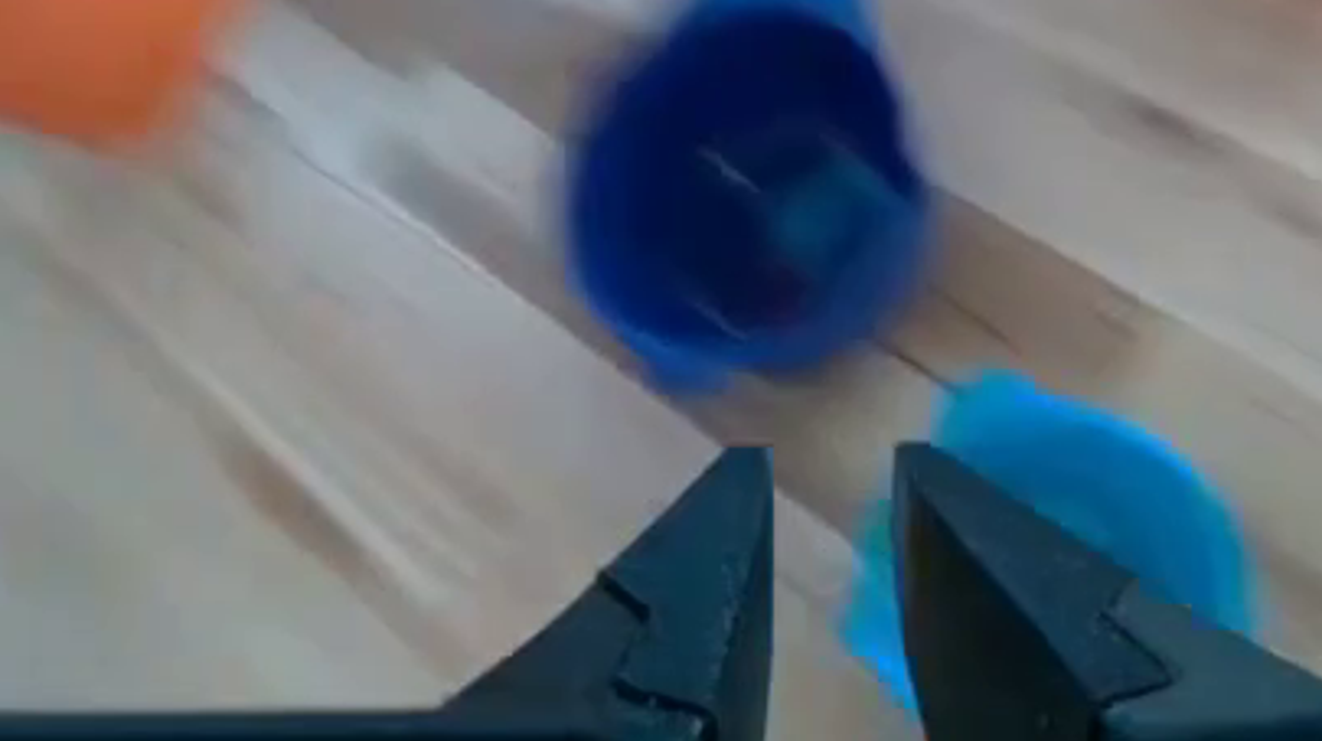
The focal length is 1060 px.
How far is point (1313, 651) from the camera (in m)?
0.22
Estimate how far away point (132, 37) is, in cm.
17.9
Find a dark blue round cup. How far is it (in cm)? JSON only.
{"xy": [745, 184], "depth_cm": 28.4}
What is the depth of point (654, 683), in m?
0.06
